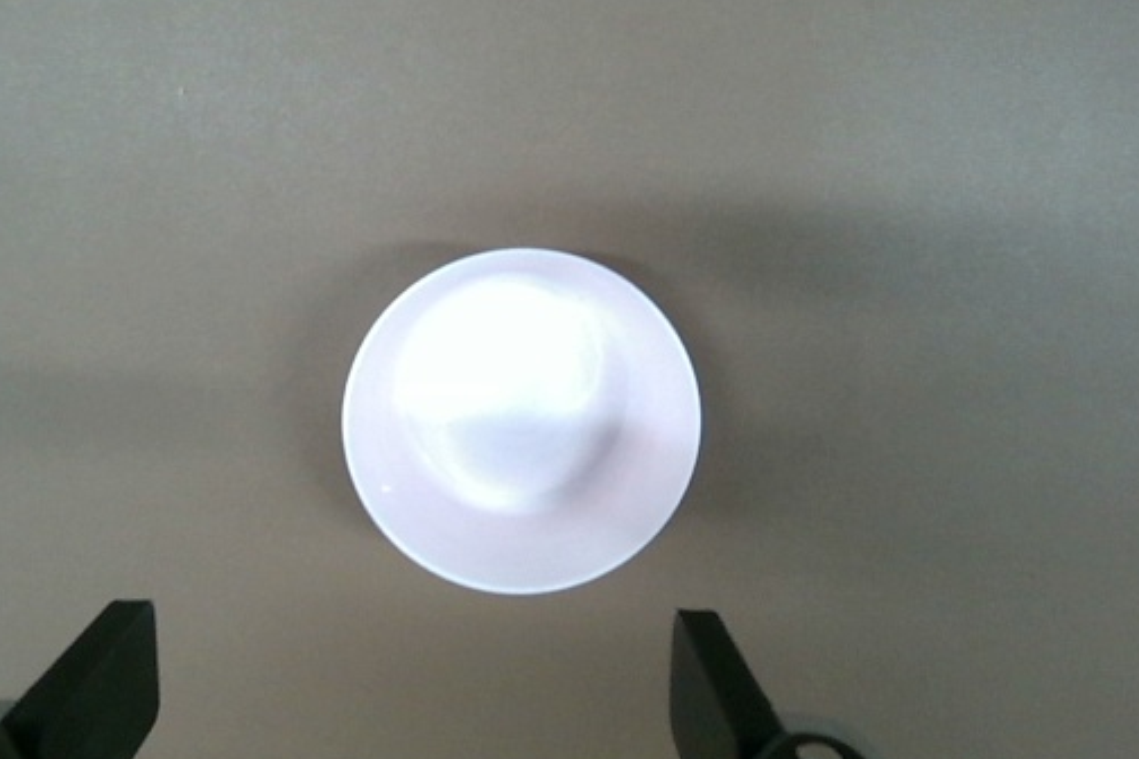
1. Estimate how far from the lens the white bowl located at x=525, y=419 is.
32.8cm
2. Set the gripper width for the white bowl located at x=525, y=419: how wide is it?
12.2cm
